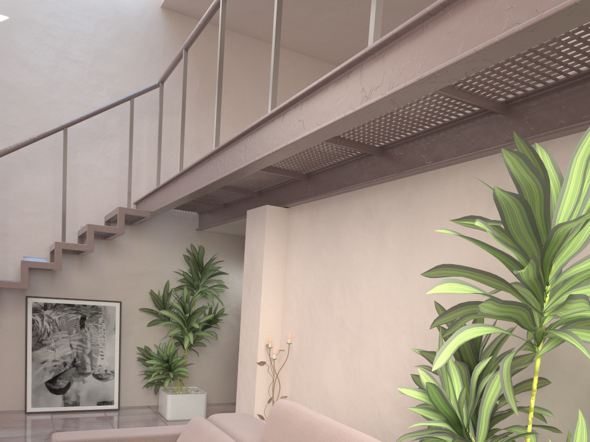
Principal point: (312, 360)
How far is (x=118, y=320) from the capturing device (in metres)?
5.59

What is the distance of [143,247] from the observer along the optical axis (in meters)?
5.72

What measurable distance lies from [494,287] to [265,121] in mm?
1697

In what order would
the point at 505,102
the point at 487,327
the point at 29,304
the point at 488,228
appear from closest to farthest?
1. the point at 488,228
2. the point at 487,327
3. the point at 505,102
4. the point at 29,304

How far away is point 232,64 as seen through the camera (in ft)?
19.4

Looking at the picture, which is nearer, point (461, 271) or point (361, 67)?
point (461, 271)

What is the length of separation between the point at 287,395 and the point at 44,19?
172 inches

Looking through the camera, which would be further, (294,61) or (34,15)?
(294,61)

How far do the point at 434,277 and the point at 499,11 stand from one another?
691 millimetres

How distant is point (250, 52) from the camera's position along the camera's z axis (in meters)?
5.98

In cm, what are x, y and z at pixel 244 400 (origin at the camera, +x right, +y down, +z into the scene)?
(-56, 33, 427)

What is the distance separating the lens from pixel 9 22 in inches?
192

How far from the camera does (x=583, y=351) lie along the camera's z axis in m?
1.14

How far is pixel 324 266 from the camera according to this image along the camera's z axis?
3512mm

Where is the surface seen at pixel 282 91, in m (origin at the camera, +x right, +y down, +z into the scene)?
(-0.36, -3.22, 6.23)

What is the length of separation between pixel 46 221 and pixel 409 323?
4.21 meters

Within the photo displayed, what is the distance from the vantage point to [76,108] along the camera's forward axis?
523cm

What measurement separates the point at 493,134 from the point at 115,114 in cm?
452

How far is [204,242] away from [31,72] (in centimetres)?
225

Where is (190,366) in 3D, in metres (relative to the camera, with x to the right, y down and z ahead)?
(-1.44, 0.07, 6.16)

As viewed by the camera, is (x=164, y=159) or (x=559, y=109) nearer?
(x=559, y=109)

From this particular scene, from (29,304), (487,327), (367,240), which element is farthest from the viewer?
(29,304)

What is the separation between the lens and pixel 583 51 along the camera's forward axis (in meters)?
1.71
